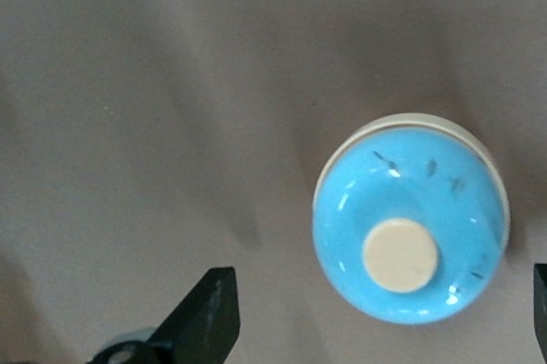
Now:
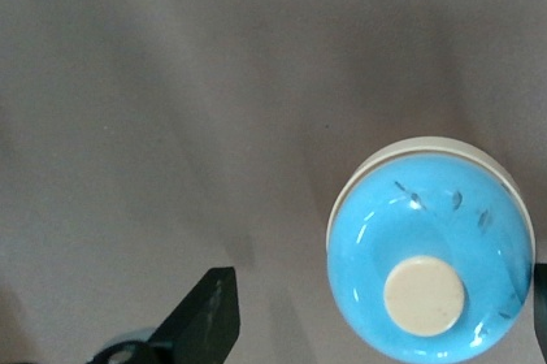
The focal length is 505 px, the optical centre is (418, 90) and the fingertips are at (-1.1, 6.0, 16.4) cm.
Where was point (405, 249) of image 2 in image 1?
[383, 212]
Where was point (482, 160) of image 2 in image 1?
[460, 134]
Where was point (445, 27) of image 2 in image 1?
[439, 22]
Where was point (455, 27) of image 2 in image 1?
[449, 22]
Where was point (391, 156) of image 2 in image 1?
[373, 130]
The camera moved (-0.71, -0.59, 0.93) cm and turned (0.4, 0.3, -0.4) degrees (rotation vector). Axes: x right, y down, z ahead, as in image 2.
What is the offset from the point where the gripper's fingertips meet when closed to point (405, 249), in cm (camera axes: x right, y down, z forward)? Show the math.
Match in image 1: (383, 212)
Lens distortion: small
Without the rotation = (383, 212) rotated by (-0.4, -0.3, 0.4) degrees = (379, 216)
Shift in y = 216 - 249 = -33 px
Pixels from centre = 216 - 90 = 126 px
Depth = (focal length * move down - pixels from centre * move ahead) / shift = (505 * (-0.59) - 126 * 0.93) / (-33) = (-297.95 - 117.18) / (-33) = -415.13 / (-33) = 12.6 cm
Right of the camera = (x - centre x) * depth / focal length = (405 - 418) * 12.6 / 505 = -0.3 cm
Down from the camera = (y - centre y) * depth / focal length = (249 - 90) * 12.6 / 505 = 4.0 cm
Offset = (right, down, depth) - fingertips = (-0.3, 4.0, 12.6) - (-1.1, 6.0, 16.4) = (0.8, -2.0, -3.8) cm
If I closed now, would that point be between the fingertips? no
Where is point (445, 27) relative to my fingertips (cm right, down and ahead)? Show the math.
Match in image 1: (439, 22)
Lens distortion: small
Without the rotation = (439, 22) rotated by (-0.4, -0.3, 0.4) degrees = (437, 26)
Shift in x = 437 - 445 = -8 px, too small to triangulate
Estimated depth: about 15.5 cm
Right of the camera = (x - centre x) * depth / focal length = (445 - 418) * 15.5 / 505 = 0.8 cm
Down from the camera = (y - centre y) * depth / focal length = (27 - 90) * 15.5 / 505 = -1.9 cm
Offset = (right, down, depth) - fingertips = (0.8, -1.9, 15.5) - (-1.1, 6.0, 16.4) = (1.9, -7.9, -0.9) cm
If I closed now, would that point be between the fingertips? no
